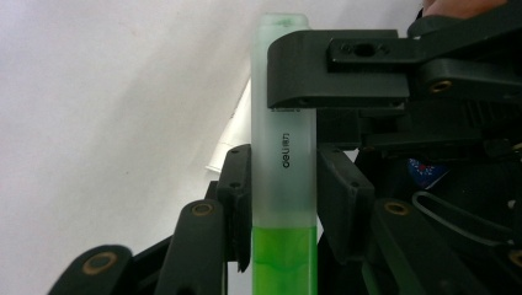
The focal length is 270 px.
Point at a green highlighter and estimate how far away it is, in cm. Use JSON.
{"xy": [283, 127], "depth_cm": 8.5}
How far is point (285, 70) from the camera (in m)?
0.071
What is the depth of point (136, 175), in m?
0.170
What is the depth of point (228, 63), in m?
0.192
